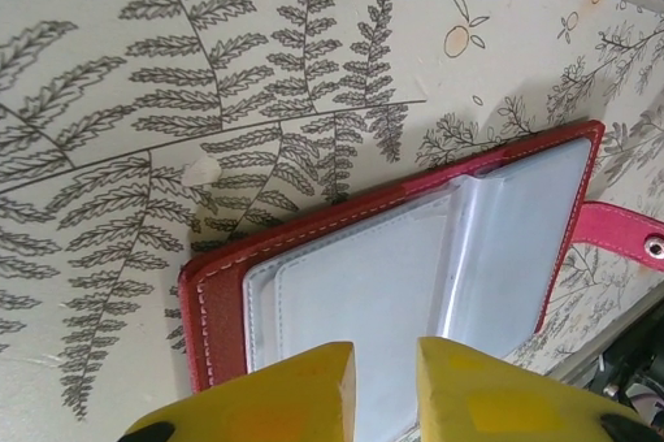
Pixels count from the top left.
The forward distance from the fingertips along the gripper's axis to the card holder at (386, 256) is 0.038 metres.
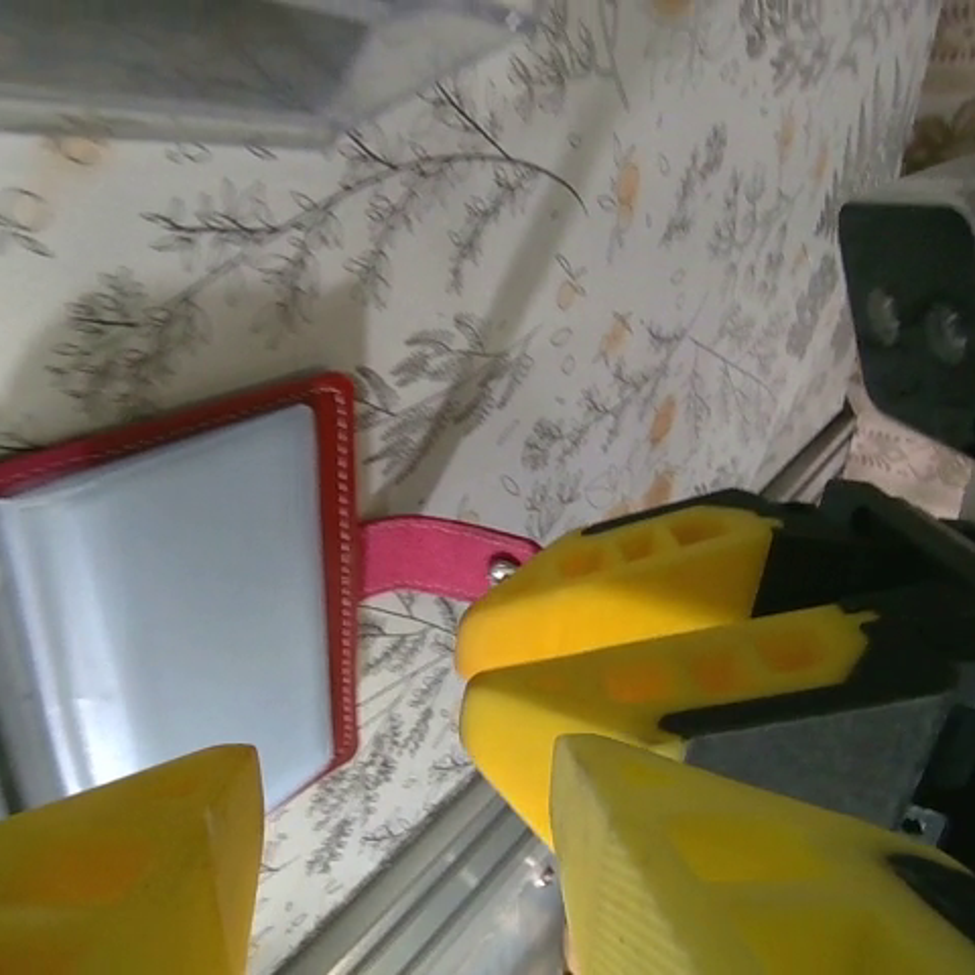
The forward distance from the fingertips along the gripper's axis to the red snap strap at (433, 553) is 0.100 metres.
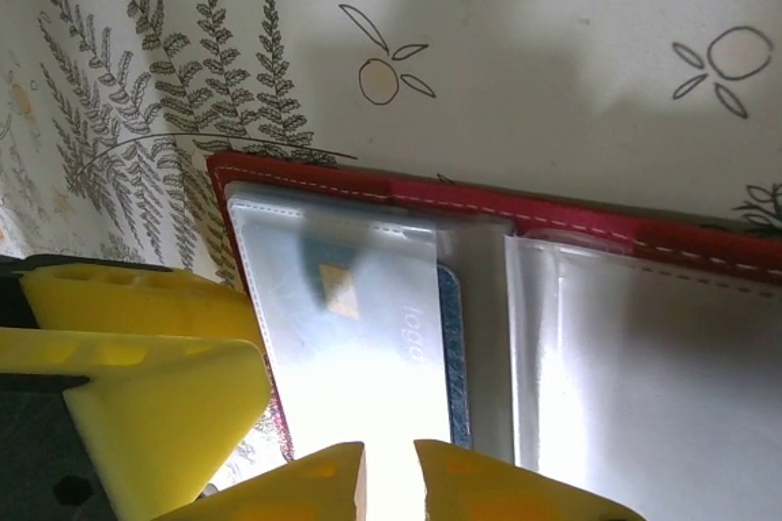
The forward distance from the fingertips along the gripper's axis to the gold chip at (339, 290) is 0.023 metres.
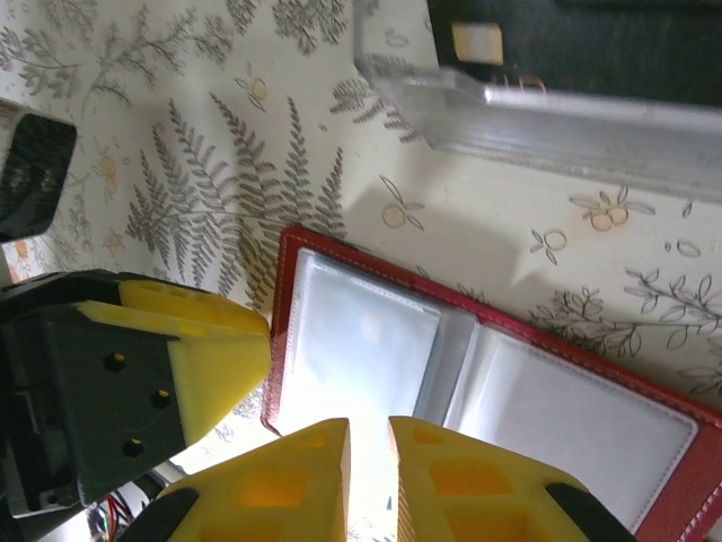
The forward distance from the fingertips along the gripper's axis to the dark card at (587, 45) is 0.049 metres.
